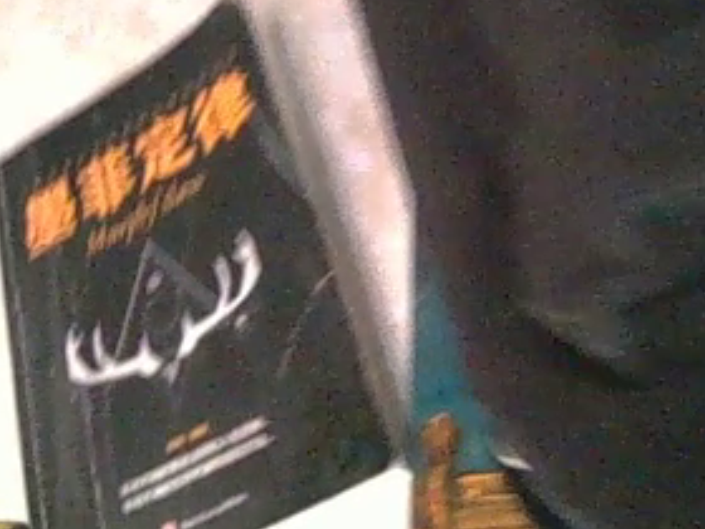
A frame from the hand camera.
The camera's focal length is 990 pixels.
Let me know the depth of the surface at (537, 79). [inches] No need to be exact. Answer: 9
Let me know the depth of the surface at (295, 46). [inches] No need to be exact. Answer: 16
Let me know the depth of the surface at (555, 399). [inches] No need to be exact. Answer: 8
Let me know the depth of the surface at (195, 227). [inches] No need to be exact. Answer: 15
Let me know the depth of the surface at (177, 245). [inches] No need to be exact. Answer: 15
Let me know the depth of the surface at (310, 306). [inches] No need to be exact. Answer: 14
